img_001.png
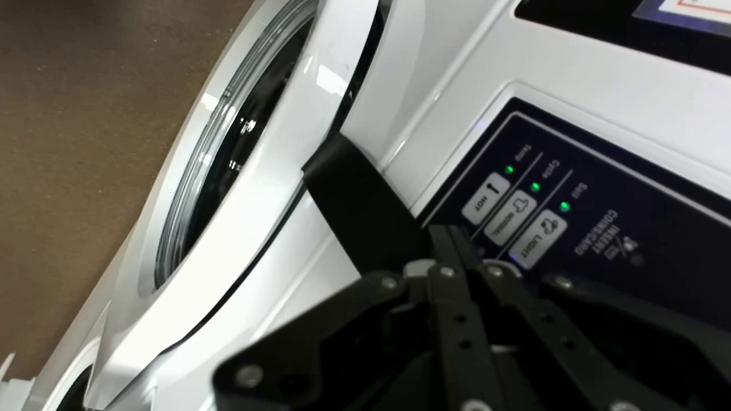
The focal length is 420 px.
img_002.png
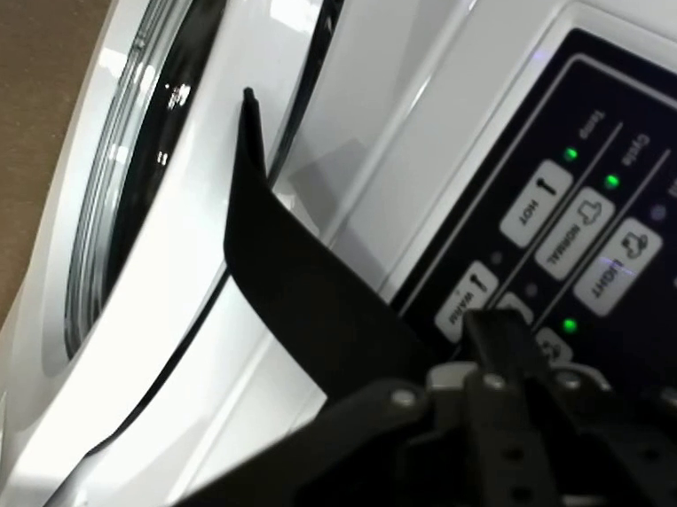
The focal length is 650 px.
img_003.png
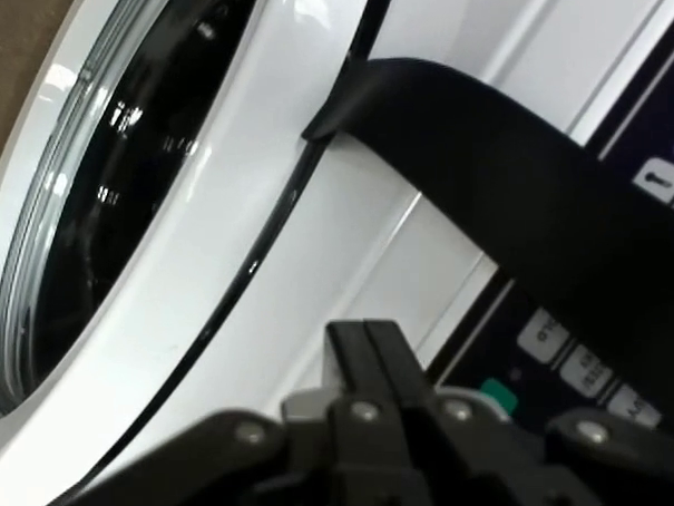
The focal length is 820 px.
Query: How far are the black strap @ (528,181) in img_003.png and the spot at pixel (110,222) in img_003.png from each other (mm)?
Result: Approximately 444 millimetres
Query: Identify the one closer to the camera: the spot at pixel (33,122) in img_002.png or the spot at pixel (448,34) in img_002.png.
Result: The spot at pixel (448,34) in img_002.png
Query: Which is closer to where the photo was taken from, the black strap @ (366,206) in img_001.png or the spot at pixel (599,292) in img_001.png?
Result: The spot at pixel (599,292) in img_001.png
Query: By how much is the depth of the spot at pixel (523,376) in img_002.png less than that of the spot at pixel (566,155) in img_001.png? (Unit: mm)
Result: 35 millimetres
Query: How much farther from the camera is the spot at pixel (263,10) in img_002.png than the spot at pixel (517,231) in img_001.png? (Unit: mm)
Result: 129 millimetres
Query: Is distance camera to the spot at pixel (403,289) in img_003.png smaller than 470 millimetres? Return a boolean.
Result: True
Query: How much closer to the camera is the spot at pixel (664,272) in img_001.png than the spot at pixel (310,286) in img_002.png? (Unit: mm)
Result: 79 millimetres
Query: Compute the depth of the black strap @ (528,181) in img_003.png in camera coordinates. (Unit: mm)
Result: Approximately 226 millimetres
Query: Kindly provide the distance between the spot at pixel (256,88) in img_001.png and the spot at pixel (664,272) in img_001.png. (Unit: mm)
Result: Approximately 564 millimetres
